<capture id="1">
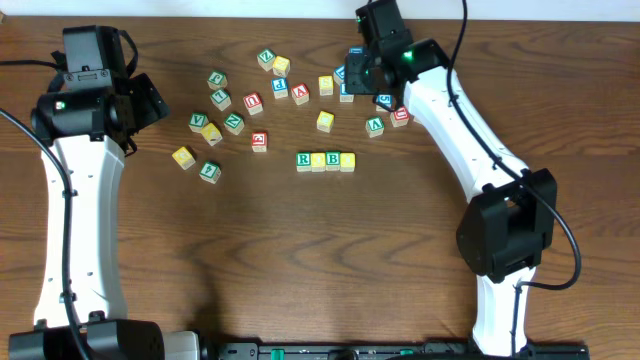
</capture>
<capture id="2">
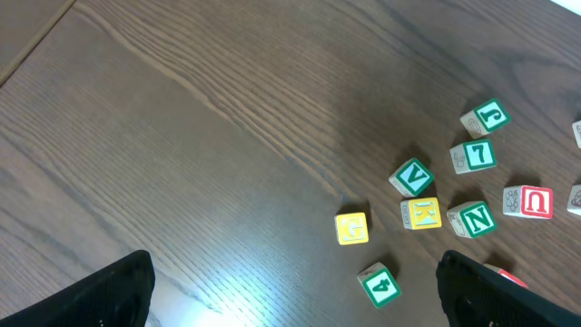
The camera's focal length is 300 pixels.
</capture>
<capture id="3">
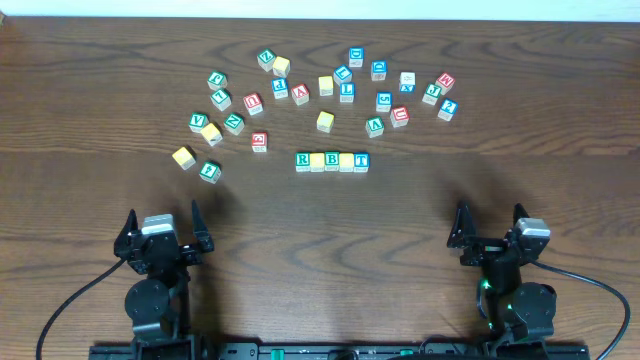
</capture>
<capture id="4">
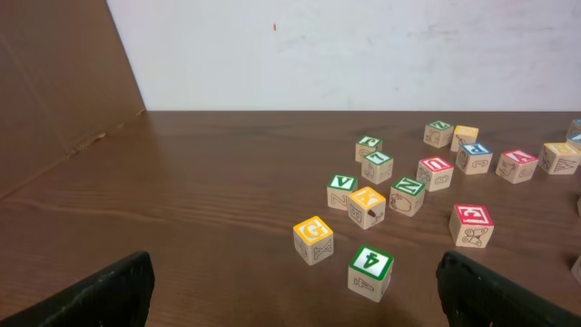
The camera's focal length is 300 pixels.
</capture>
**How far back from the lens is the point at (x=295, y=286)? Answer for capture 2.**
The depth is 32.8 centimetres.

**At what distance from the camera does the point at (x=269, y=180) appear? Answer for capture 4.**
Around 42.1 centimetres.

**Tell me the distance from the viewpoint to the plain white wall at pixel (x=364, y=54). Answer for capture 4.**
About 55.0 centimetres.

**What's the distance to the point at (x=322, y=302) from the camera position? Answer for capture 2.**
32.3 centimetres, roughly.

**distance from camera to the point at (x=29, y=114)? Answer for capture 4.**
That's 48.2 centimetres.

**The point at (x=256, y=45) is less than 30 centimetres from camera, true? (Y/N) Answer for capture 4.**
N.

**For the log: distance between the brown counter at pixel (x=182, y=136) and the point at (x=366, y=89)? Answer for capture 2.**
Around 23.3 centimetres, point to point.

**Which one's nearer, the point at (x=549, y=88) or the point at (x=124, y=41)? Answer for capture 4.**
The nearer one is the point at (x=549, y=88).

